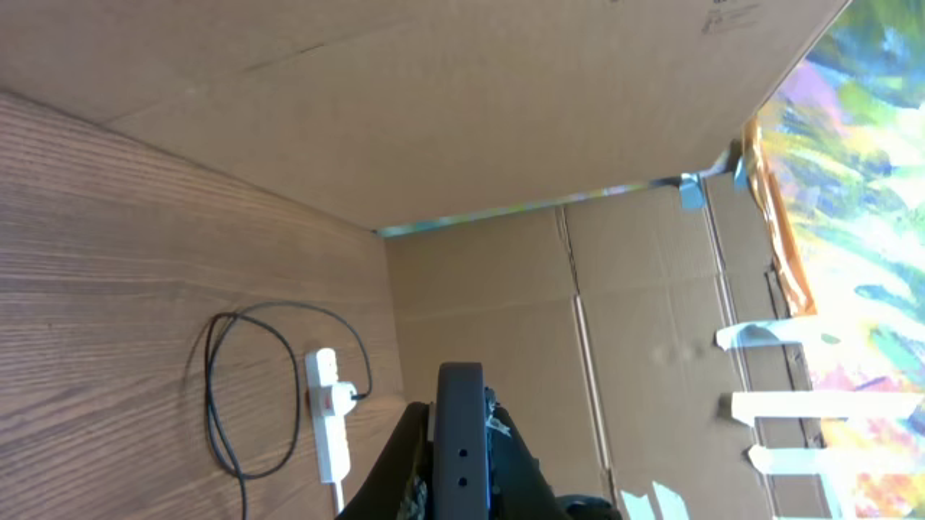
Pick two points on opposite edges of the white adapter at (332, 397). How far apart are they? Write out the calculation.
True span ≈ 21.0 cm
Opposite edges: (327, 348), (342, 480)
Apparent span = sqrt((342 - 327)^2 + (480 - 348)^2) = 133 px
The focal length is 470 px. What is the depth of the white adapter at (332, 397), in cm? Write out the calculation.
Distance = focal length * true span / apparent span = 470 * 21.0 / 133 = 74.2 cm
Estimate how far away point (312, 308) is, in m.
0.80
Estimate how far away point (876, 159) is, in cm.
95.3
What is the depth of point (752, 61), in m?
0.53
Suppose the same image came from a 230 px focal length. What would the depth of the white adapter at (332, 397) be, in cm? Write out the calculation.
Distance = focal length * true span / apparent span = 230 * 21.0 / 133 = 36.3 cm
